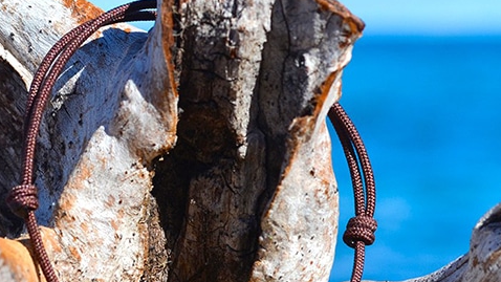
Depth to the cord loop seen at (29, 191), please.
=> 20.9 centimetres
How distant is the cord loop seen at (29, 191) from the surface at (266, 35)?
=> 4.8 centimetres
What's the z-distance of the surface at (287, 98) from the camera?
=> 20.9 centimetres
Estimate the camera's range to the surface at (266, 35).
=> 20.9 centimetres
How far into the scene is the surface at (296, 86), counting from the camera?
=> 20.7 centimetres
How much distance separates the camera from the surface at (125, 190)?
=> 21.3 centimetres
